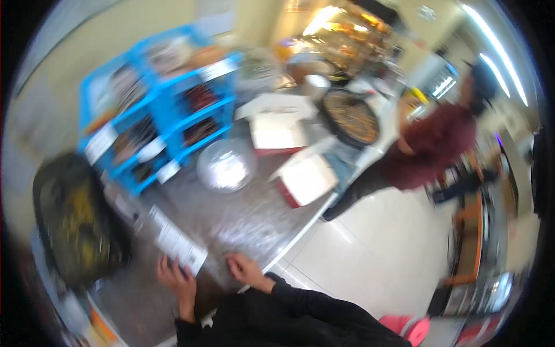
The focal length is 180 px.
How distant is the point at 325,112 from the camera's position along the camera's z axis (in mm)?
755

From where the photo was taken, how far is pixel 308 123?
691 mm

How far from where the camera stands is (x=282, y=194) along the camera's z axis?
0.602 meters

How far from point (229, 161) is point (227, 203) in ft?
0.441

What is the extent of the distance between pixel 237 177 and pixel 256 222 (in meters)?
0.155

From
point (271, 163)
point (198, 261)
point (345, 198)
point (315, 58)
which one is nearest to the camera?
point (198, 261)

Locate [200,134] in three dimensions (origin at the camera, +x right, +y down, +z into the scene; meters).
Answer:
(-0.248, -0.127, 0.558)

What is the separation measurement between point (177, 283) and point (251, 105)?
0.596 meters

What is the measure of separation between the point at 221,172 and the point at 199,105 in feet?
0.712

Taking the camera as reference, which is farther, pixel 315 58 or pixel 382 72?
pixel 382 72

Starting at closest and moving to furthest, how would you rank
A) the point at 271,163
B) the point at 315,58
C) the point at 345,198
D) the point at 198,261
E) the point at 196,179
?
the point at 198,261
the point at 196,179
the point at 271,163
the point at 315,58
the point at 345,198

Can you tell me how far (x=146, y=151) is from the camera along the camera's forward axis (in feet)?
1.156

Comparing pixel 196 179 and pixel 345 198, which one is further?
pixel 345 198

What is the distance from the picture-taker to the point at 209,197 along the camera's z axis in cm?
53.0

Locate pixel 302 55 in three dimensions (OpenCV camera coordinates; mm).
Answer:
(137, -561, 718)

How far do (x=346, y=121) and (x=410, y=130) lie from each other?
0.316 m

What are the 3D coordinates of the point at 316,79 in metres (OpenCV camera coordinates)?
(0.195, -0.425, 0.721)

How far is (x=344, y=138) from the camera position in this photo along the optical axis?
75.4 cm

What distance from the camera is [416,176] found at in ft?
3.647

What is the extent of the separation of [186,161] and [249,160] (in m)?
0.210

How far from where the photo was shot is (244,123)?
622 millimetres

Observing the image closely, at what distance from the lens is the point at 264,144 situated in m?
0.615

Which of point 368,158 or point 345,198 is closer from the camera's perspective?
point 368,158
